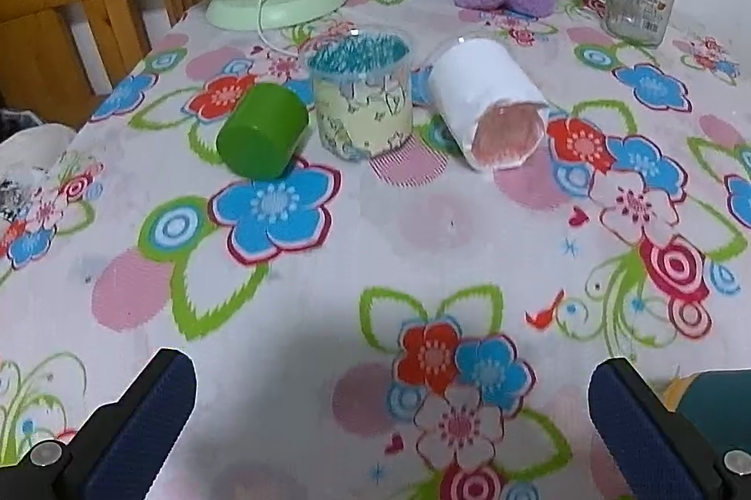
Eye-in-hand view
> Holding the camera still, in which sideways direction must the green cup @ x=260, y=128 be moved to be centred in the image?
a: right b: left
a
> Which way must the white cup @ x=488, y=105 move to reach the green cup @ x=260, y=128, left or right?
a: right b: left
b
